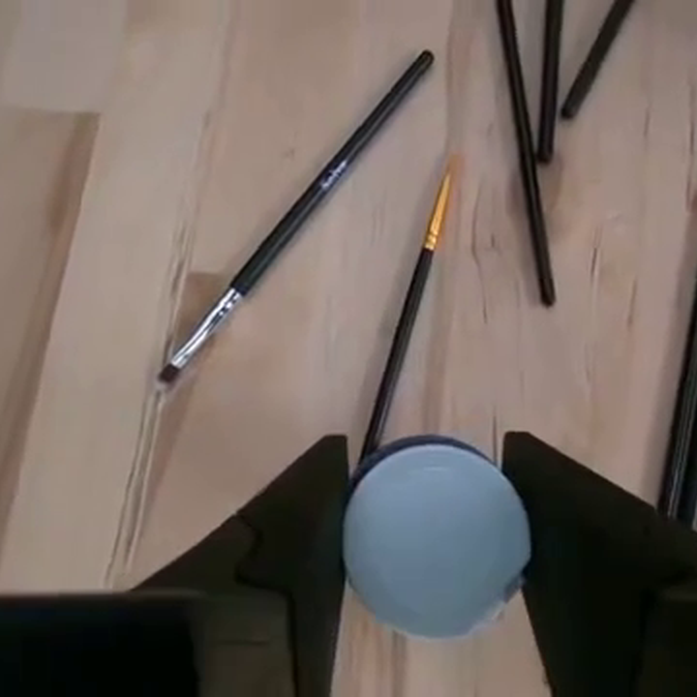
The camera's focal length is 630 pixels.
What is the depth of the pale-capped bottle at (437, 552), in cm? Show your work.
Physical size ≈ 2.8 cm
Edge pixels: (437, 436), (437, 637)
Apparent size = 637 - 436 = 201 px
Depth = focal length × physical size / apparent size = 630 × 2.8 / 201 = 8.8 cm
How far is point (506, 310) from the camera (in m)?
0.195
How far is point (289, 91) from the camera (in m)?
0.220
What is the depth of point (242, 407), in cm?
19.8
